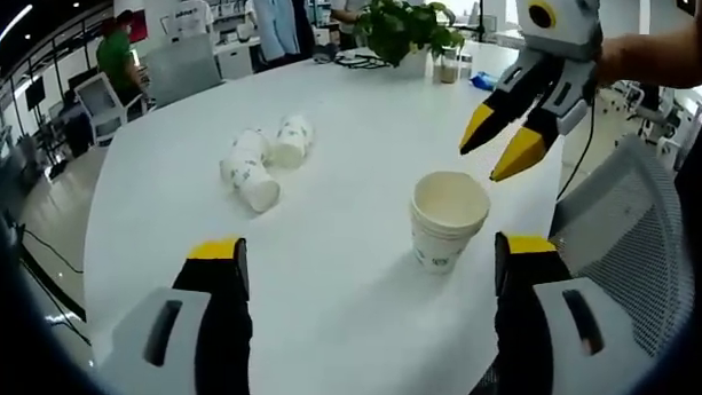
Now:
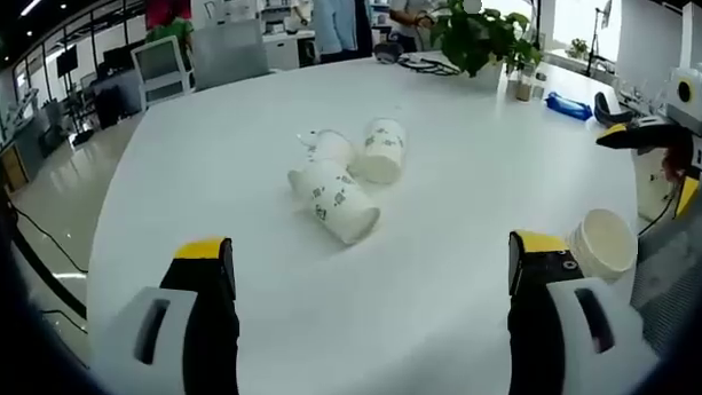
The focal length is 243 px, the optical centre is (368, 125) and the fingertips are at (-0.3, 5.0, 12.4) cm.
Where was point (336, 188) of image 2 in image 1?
[244, 169]
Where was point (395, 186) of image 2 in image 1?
[301, 168]
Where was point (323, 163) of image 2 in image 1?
[238, 153]
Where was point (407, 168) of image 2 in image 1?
[313, 153]
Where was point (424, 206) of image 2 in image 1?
[321, 181]
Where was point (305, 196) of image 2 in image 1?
[228, 179]
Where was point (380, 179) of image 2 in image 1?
[289, 163]
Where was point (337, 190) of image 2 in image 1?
[244, 170]
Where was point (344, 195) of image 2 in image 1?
[249, 173]
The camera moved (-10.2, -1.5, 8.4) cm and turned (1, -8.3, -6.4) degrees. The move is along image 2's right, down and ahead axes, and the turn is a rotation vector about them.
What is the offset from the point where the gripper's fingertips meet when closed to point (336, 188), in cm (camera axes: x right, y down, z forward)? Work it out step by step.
Match in image 1: (244, 169)
Lens distortion: too large to triangulate
Depth: about 24.8 cm
Right of the camera: about -3.5 cm
Down from the camera: about 6.6 cm
From the fingertips = (right, down, depth) - fingertips = (-3.5, 6.6, 24.8) - (-0.3, 5.0, 12.4) = (-3.2, 1.6, 12.4) cm
Between the fingers? no
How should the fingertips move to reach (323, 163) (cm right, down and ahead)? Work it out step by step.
Match in image 1: (238, 153)
Lens distortion: too large to triangulate
Depth: about 27.7 cm
Right of the camera: about -5.3 cm
Down from the camera: about 4.4 cm
From the fingertips = (right, down, depth) - fingertips = (-5.3, 4.4, 27.7) - (-0.3, 5.0, 12.4) = (-5.0, -0.6, 15.3) cm
Between the fingers? no
